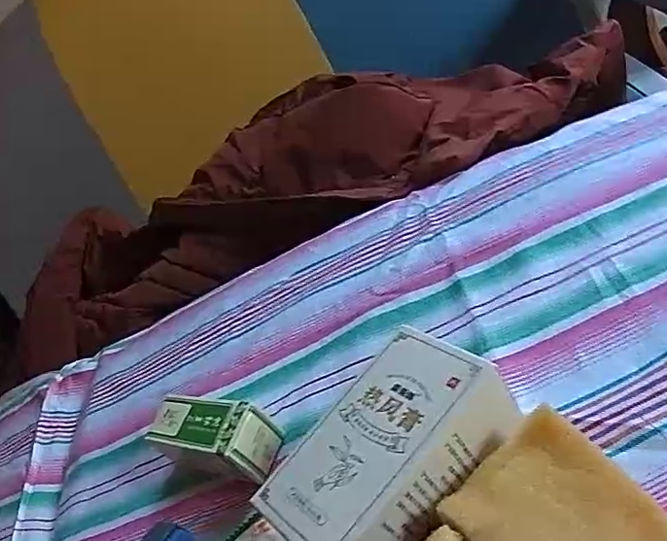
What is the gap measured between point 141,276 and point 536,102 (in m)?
0.385

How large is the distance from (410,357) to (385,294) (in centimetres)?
11.6

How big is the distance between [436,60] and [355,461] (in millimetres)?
757

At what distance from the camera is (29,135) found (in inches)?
36.36

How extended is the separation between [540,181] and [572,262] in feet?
0.256

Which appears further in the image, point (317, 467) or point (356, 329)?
point (356, 329)

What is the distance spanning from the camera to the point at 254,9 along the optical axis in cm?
82.7

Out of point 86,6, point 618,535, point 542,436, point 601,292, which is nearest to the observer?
point 618,535

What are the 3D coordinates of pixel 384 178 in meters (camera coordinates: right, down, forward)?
(0.041, -0.078, 0.499)

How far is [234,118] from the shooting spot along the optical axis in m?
0.898

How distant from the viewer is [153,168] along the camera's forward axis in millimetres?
939

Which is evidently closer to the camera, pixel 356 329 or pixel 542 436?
pixel 542 436

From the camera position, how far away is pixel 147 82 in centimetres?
87.9

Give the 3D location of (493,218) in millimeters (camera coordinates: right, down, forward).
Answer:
(94, -32, 346)

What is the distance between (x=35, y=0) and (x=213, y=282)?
69.8 centimetres

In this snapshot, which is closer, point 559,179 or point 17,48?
point 559,179

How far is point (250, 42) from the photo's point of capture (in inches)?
33.35

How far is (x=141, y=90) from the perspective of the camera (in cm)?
88.4

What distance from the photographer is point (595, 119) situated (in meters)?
0.374

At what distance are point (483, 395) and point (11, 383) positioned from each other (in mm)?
611

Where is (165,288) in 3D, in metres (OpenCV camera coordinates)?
(-0.155, 0.014, 0.537)

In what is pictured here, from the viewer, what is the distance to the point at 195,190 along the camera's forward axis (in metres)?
0.557

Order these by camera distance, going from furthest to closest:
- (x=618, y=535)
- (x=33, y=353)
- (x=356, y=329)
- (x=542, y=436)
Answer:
(x=33, y=353)
(x=356, y=329)
(x=542, y=436)
(x=618, y=535)
